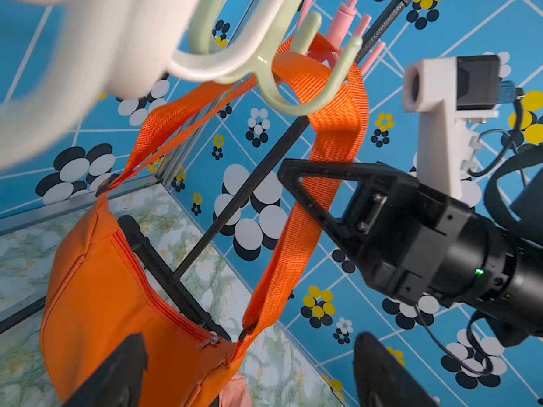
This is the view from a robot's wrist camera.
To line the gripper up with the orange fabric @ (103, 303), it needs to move 0.150 metres left.
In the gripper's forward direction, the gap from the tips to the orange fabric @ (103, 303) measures 0.163 metres.
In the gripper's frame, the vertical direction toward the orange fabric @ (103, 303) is down.
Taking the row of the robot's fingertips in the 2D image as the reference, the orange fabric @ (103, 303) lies above it.
